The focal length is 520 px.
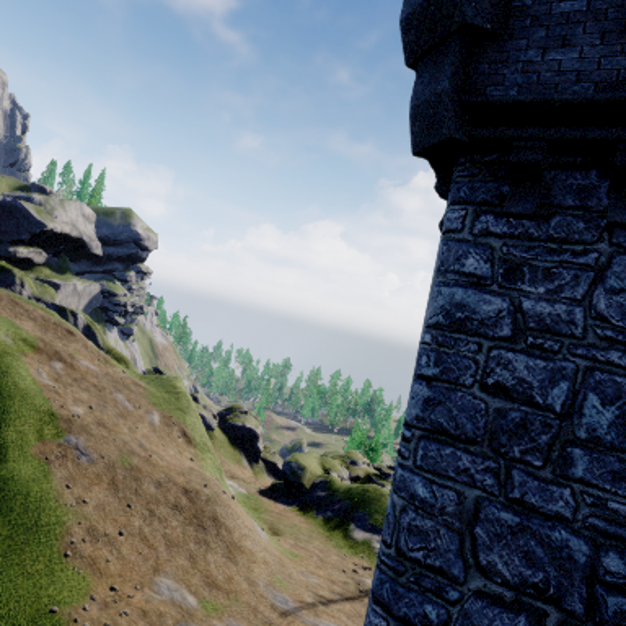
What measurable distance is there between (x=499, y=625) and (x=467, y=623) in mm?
323

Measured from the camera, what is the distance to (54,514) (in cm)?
2241

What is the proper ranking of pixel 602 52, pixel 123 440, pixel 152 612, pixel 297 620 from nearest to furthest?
pixel 602 52 < pixel 152 612 < pixel 297 620 < pixel 123 440

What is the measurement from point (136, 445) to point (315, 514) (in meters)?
15.8

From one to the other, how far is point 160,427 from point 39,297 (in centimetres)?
2855

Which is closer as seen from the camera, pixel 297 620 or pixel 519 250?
pixel 519 250

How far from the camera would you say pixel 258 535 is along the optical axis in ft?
96.5

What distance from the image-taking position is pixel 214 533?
26.5 m

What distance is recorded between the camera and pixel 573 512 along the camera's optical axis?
20.1 feet

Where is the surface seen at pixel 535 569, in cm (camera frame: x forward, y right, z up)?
(621, 220, -257)

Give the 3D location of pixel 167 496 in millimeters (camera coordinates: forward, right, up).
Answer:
(27181, -7636, -9204)

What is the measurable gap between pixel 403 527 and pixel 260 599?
1975cm

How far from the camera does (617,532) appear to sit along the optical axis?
5.99m

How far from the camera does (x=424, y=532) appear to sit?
665 cm

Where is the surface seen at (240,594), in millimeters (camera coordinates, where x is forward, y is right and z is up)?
(23529, -3309, -11665)

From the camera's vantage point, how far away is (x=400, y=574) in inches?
264

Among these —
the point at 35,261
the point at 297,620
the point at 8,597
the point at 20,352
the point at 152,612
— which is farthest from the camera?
the point at 35,261

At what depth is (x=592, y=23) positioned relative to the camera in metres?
6.09

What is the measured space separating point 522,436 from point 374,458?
80809 millimetres

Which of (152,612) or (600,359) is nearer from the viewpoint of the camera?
(600,359)

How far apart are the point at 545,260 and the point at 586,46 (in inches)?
96.2

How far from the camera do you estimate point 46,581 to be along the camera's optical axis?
63.6 feet

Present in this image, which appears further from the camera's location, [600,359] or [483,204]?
[483,204]
